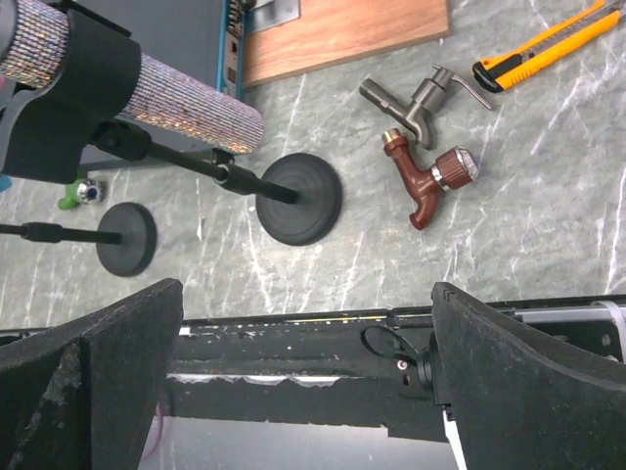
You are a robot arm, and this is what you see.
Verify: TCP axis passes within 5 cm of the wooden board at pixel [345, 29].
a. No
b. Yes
a. No
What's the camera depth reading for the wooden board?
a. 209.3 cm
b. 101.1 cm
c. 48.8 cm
c. 48.8 cm
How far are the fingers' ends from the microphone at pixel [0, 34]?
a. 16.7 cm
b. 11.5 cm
a. 16.7 cm
